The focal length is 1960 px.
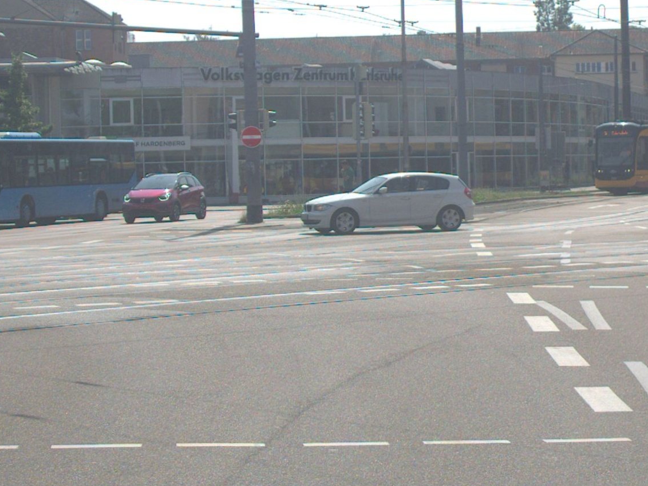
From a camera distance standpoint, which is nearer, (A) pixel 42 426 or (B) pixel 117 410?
(A) pixel 42 426

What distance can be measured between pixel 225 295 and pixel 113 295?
160 centimetres

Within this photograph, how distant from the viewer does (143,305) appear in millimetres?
21662

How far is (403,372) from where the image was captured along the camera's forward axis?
15348 mm

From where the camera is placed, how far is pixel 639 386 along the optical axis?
14326 millimetres

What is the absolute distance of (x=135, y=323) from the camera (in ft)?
63.1

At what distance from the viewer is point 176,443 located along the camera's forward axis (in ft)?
37.4

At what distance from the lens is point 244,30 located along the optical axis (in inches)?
2188

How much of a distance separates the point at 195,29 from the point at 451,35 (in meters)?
13.5

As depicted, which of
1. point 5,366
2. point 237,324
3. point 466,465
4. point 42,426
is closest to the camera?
point 466,465

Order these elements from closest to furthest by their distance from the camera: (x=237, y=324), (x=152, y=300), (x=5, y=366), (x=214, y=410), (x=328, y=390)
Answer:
1. (x=214, y=410)
2. (x=328, y=390)
3. (x=5, y=366)
4. (x=237, y=324)
5. (x=152, y=300)

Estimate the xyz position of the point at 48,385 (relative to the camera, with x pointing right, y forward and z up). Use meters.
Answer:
(-2.00, 14.28, -1.03)

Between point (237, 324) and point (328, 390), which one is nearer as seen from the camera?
point (328, 390)

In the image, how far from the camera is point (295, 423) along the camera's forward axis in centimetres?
1239

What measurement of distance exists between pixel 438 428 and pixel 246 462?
1.82 meters

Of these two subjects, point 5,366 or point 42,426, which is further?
point 5,366

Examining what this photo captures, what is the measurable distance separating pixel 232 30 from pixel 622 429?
147 ft

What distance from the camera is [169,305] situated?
2165 cm

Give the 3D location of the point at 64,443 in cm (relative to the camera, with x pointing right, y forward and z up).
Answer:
(-149, 1136, -114)

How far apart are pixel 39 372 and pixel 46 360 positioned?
82 cm

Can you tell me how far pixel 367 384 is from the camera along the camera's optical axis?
14.5 m

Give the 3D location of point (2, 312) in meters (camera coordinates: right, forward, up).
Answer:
(-3.47, 21.24, -0.74)

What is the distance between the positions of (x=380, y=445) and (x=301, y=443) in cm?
46
